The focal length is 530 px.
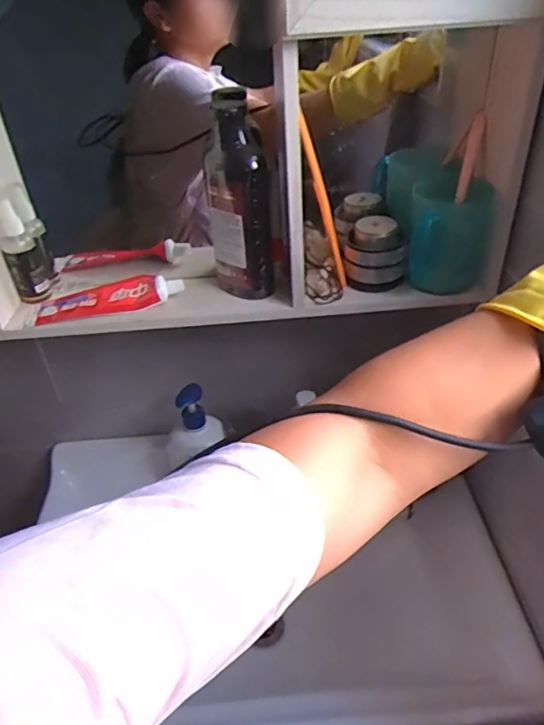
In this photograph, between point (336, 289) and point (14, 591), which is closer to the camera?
point (14, 591)

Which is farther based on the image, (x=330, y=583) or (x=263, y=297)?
(x=330, y=583)

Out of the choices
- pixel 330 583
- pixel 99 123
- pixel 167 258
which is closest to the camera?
pixel 167 258

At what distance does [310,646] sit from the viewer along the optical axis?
740 mm

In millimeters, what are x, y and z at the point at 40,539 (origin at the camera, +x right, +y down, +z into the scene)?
(-85, 65, 195)

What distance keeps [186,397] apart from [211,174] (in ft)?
0.940

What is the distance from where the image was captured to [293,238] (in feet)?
1.743

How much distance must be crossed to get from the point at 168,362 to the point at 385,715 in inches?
18.16

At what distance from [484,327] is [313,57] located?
3.926 ft

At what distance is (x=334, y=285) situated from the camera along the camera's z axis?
2.005 feet

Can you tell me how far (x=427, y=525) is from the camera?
74.9cm

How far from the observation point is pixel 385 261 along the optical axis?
0.583 metres

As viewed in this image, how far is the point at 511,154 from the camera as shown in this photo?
0.516 m

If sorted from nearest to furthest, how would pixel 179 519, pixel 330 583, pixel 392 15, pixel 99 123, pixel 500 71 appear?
pixel 179 519
pixel 392 15
pixel 500 71
pixel 330 583
pixel 99 123

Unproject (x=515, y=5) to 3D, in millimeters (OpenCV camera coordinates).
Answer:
(190, -278, 415)

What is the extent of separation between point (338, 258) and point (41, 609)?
49.6 cm

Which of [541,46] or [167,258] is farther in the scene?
[167,258]

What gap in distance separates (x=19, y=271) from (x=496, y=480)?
660 mm

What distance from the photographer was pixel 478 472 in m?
0.729

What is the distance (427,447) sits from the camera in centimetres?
29.4

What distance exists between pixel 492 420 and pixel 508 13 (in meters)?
0.341

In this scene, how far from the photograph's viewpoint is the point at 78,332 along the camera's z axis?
23.86 inches

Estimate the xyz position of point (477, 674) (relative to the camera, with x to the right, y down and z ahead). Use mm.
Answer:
(218, 332, 564)
